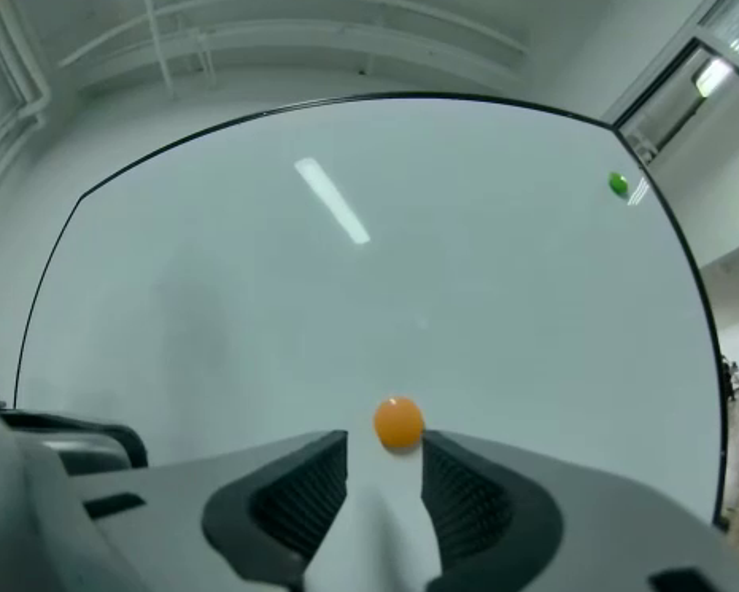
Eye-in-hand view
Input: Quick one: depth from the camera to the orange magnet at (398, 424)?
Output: approximately 133 millimeters
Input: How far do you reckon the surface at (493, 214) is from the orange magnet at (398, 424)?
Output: approximately 181 millimeters
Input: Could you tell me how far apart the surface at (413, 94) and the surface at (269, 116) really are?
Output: approximately 209 millimeters
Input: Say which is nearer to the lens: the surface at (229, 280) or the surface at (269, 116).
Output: the surface at (229, 280)
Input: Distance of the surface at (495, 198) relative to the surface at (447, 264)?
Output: approximately 88 millimeters
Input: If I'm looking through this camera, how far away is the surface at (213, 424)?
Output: approximately 146 millimeters
